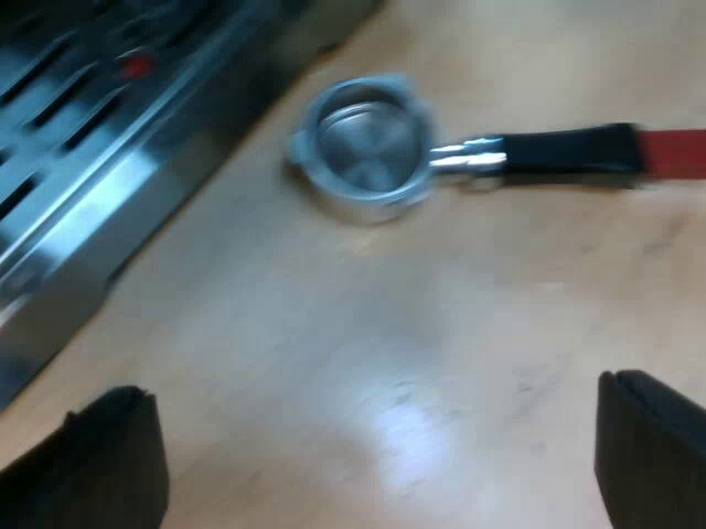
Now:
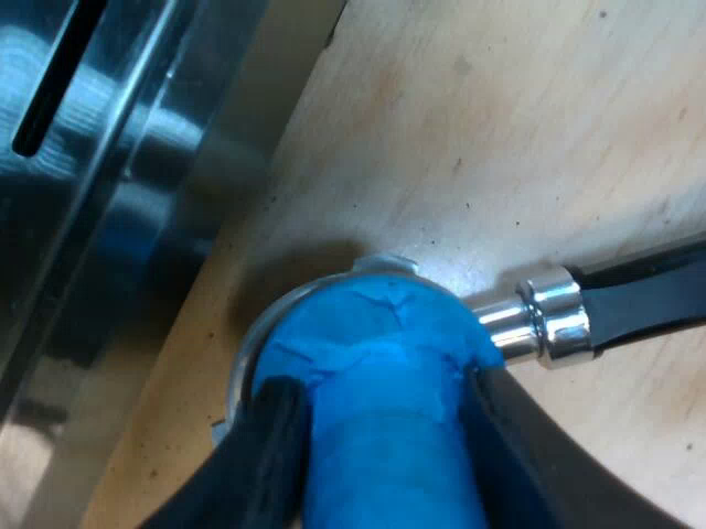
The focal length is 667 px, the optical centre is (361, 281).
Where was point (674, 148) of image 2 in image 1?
[558, 113]
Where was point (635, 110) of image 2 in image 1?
[540, 91]
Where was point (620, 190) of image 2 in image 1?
[526, 126]
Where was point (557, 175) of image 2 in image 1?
[493, 111]
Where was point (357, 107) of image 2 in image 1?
[395, 55]
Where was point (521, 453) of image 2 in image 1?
on the gripper
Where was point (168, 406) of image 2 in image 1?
[257, 170]
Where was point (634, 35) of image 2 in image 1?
[545, 57]
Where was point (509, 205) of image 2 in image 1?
[465, 119]
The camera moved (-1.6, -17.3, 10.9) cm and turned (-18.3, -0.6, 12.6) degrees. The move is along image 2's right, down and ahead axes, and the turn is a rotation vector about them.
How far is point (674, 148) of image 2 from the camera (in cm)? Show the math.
Same point in image 1: (558, 113)
Lens distortion: small
Corrected for the turn = (558, 113) rotated by (18.3, 0.6, -12.6) degrees = (524, -192)
Parallax in y = -192 − 148 = -340 px
Pixels from centre = -192 − 281 = -473 px
Depth = (focal length × move down − pixels from centre × move ahead) / parallax = (667 × (-17.3) − (-473) × 10.9) / (-340) = (-11539.1 − (-5155.7)) / (-340) = -6383.4 / (-340) = 18.8 cm
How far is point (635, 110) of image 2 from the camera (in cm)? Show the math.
Same point in image 1: (540, 91)
Lens distortion: small
Corrected for the turn = (540, 91) rotated by (18.3, 0.6, -12.6) degrees = (499, -217)
Parallax in y = -217 − 110 = -327 px
Pixels from centre = -217 − 281 = -498 px
Depth = (focal length × move down − pixels from centre × move ahead) / parallax = (667 × (-17.3) − (-498) × 10.9) / (-327) = (-11539.1 − (-5428.2)) / (-327) = -6110.9 / (-327) = 18.7 cm
